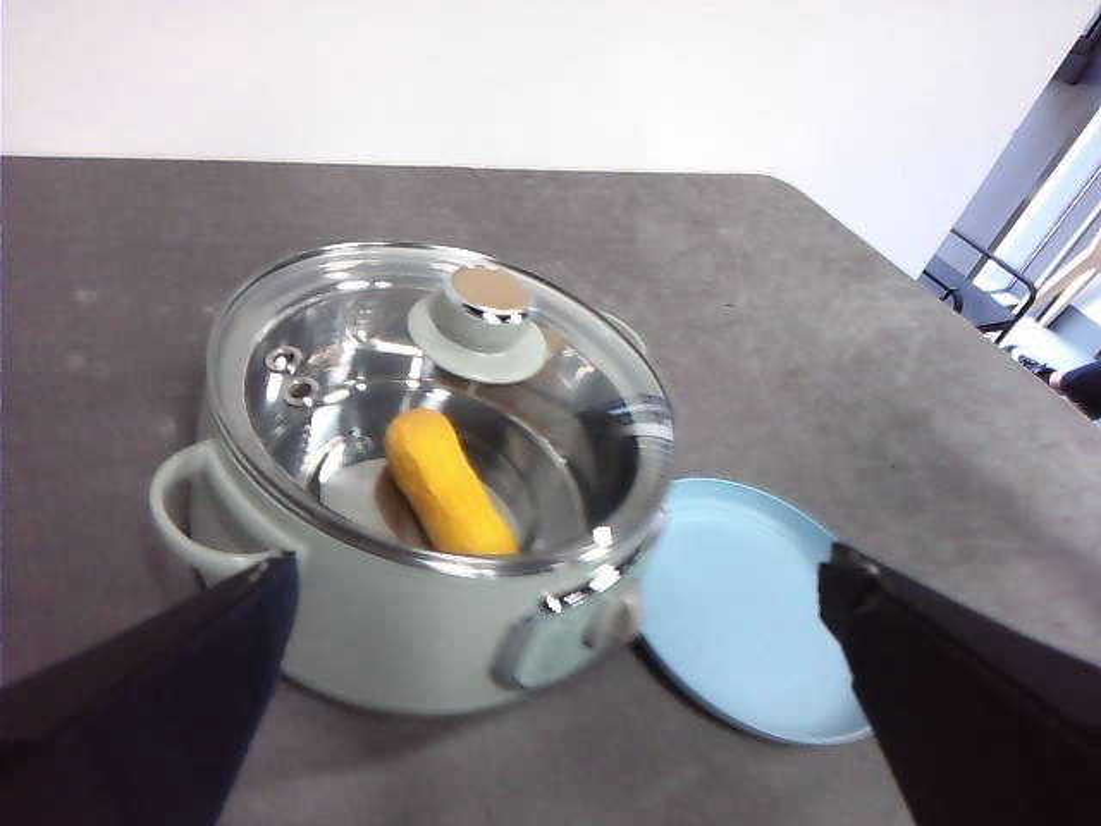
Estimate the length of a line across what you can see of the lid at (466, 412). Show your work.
True size ~ 23.7 cm
Edge pixels: (209, 354), (670, 459)
Size in the image = sqrt((670 - 209)**2 + (459 - 354)**2) = 473 px
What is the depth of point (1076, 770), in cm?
7.8
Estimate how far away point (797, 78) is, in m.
1.10
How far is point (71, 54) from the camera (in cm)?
64.2
